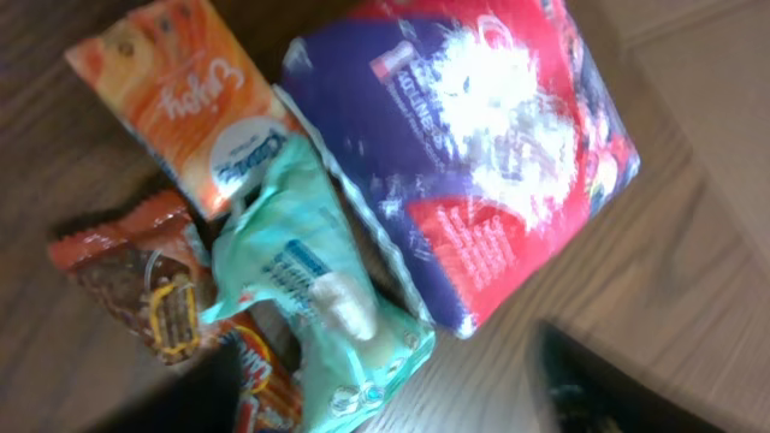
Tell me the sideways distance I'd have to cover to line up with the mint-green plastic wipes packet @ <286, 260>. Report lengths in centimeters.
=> From here, 3.7 cm to the left.
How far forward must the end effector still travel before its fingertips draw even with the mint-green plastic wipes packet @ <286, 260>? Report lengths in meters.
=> About 0.058 m.
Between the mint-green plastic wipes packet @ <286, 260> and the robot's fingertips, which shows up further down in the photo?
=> The robot's fingertips are further down in the photo.
